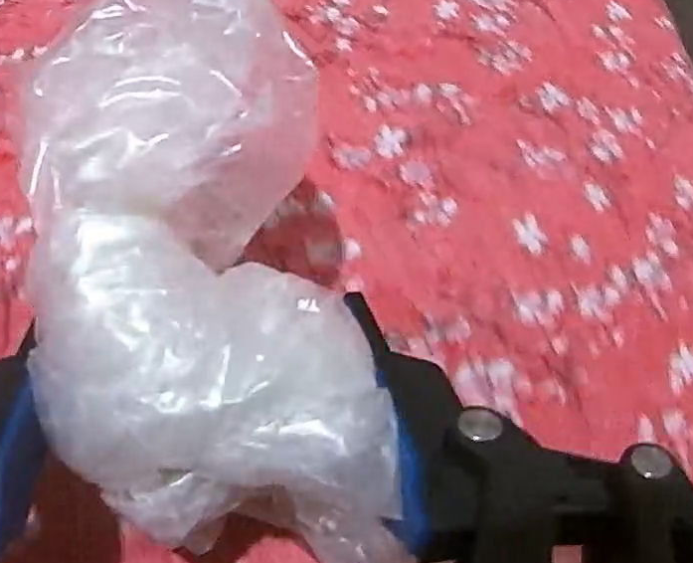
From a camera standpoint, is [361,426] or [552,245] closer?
[361,426]

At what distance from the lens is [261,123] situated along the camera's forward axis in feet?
0.33

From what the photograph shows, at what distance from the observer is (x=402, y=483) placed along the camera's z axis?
8.1 cm

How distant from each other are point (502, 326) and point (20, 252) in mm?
119

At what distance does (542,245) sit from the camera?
0.15m

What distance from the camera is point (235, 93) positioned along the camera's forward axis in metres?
0.10

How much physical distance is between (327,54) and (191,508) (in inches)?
5.59

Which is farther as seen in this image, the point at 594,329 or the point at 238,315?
the point at 594,329

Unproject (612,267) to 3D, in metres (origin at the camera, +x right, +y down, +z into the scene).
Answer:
(0.072, -0.001, 0.154)

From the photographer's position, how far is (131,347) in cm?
8.2

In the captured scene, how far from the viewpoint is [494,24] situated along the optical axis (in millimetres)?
195

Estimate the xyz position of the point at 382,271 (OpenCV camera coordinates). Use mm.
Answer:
(9, -2, 147)

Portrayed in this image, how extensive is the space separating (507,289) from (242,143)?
80 mm

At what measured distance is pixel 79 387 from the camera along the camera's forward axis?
0.264ft

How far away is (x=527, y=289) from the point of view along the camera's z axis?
0.15 m

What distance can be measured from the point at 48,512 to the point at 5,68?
0.459ft

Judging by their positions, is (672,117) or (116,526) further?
(672,117)
